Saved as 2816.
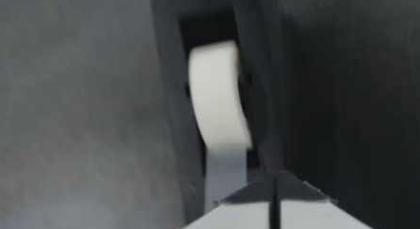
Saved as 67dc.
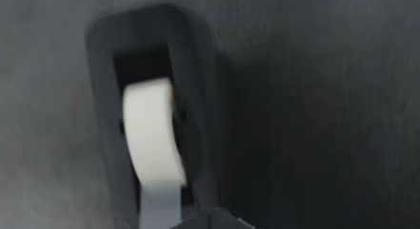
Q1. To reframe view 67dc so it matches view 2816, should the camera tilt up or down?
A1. down

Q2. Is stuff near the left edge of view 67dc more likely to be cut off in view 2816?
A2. no

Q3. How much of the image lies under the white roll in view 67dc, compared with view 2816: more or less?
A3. less

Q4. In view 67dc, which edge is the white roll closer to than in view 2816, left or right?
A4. left

